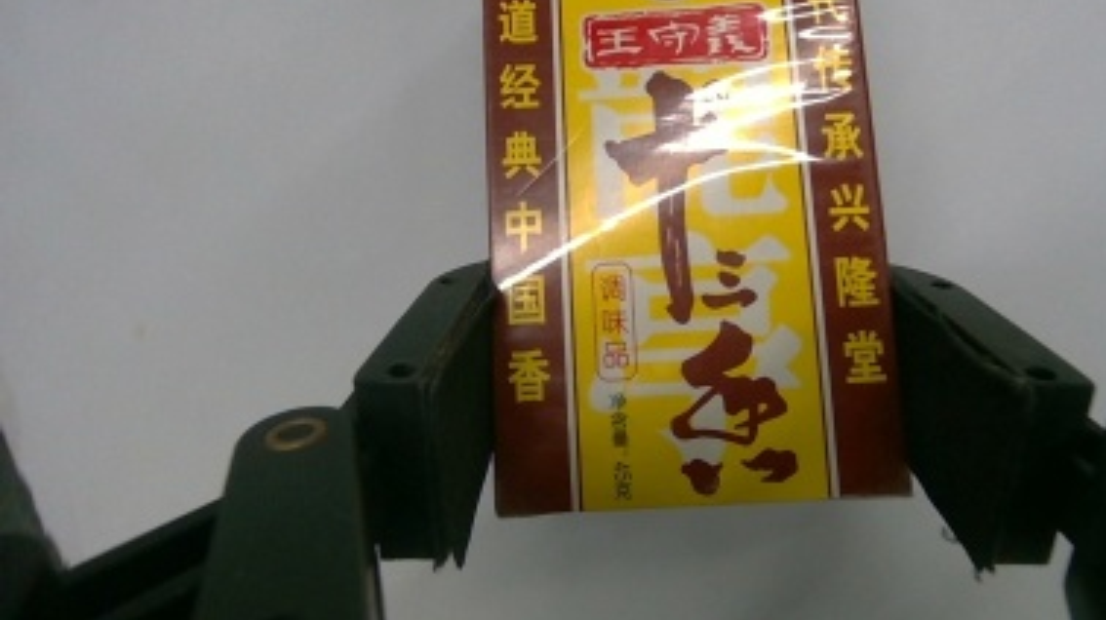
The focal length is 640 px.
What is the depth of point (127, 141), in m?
0.159
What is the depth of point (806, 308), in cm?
8.1
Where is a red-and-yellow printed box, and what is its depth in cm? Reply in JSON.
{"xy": [694, 352], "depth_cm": 8.1}
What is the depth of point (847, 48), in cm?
8.6
